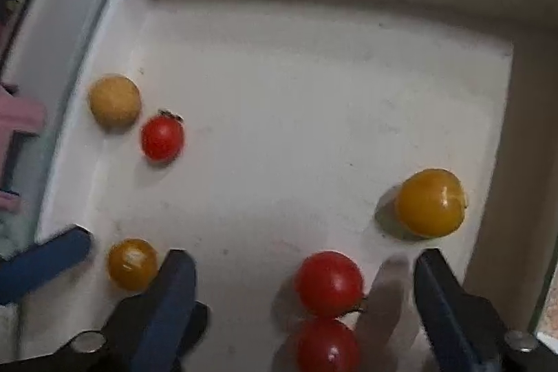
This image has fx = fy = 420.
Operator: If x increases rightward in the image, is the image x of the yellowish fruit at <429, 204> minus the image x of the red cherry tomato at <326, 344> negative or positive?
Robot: positive
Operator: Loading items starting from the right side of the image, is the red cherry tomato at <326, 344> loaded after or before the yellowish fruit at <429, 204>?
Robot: after
